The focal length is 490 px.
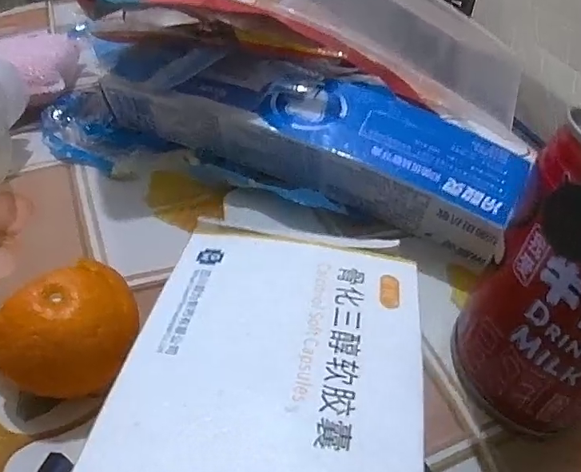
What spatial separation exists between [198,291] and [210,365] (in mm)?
28

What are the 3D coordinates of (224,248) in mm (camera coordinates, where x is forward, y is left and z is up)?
(151, 20, -4)

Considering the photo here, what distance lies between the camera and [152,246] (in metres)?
0.189

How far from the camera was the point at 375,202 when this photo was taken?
20.7 centimetres

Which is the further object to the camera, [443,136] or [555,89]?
[555,89]

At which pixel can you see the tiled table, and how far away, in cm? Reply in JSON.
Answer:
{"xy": [82, 198], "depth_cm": 20.8}

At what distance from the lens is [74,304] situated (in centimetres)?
12.1

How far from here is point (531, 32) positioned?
143.3 centimetres

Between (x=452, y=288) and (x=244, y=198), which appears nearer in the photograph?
(x=452, y=288)

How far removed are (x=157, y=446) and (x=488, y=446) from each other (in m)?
0.111

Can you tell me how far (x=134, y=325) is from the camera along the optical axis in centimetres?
13.3

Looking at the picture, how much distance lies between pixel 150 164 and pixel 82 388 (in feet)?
0.438

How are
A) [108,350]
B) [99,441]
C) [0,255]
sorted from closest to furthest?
1. [99,441]
2. [108,350]
3. [0,255]

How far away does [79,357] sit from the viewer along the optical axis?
11.8 cm

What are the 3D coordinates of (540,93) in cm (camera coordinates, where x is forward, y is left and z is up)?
(145.1, -83.5, 51.1)

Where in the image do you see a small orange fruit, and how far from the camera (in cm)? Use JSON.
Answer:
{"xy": [65, 329], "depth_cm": 11.7}

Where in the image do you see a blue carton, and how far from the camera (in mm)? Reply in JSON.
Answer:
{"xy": [330, 159], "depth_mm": 201}

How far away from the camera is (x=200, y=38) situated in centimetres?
21.5

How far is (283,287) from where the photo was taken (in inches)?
5.40

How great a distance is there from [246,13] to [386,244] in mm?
113
